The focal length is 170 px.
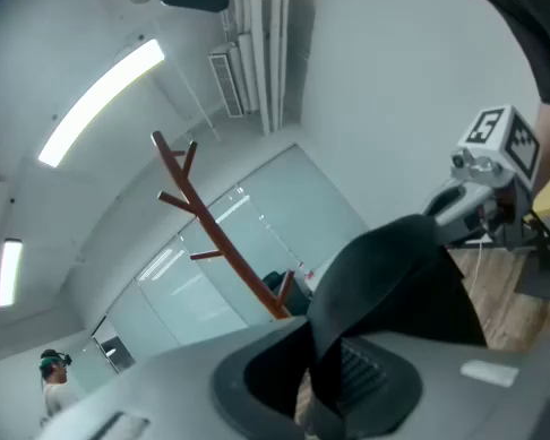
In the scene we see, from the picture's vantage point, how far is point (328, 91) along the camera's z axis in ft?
5.697

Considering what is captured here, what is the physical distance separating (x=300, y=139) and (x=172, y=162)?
2.542 m

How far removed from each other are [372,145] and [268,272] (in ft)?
6.681

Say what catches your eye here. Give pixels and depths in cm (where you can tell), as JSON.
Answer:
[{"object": "black garment", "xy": [395, 292]}, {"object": "coat rack", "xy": [215, 227], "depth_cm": 40.0}]

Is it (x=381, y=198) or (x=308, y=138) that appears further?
(x=308, y=138)

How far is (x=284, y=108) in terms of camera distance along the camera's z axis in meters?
2.782

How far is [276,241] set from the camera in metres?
2.312

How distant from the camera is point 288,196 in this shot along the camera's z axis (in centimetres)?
243.7

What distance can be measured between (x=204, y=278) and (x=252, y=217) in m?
1.085

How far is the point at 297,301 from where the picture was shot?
6.278 feet

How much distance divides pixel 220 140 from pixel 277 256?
6.267 ft

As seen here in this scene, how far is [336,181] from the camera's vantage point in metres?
2.480

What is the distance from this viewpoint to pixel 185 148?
259.4 centimetres

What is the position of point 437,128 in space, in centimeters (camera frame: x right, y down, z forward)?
(122.9, -78.2, 91.0)

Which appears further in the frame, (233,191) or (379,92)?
(233,191)

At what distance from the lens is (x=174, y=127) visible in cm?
215.8

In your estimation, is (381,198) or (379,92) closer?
(379,92)

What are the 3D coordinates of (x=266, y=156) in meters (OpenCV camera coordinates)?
(-0.143, -0.957, 2.562)
